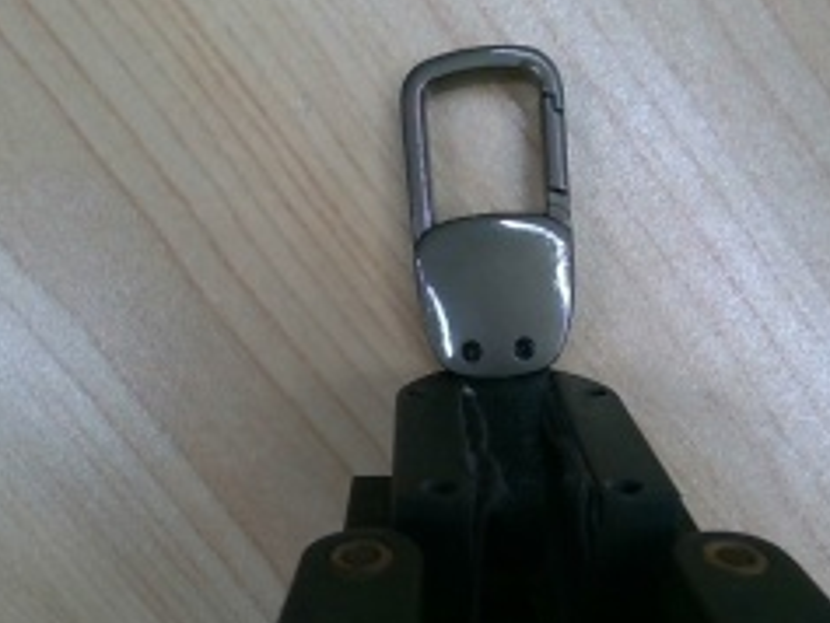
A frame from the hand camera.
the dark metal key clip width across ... 2.2 cm
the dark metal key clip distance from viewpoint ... 10.6 cm
